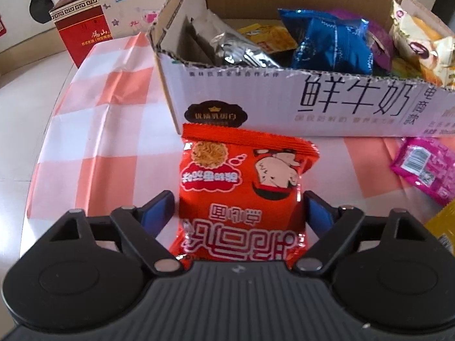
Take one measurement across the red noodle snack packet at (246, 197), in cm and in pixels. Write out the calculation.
Real size ≈ 6.9 cm
Endpoints: (179, 190), (302, 203)
Size in the image = √((302 − 179)² + (203 − 190)²) = 124 px
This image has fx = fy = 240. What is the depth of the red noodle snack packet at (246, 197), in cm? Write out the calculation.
Depth = focal length × real size ÷ size in the image = 240 × 6.9 ÷ 124 = 13.4 cm
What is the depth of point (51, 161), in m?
0.17
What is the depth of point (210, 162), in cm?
13.9
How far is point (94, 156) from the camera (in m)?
0.17
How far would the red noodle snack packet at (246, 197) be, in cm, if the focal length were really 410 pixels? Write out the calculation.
Depth = focal length × real size ÷ size in the image = 410 × 6.9 ÷ 124 = 22.8 cm
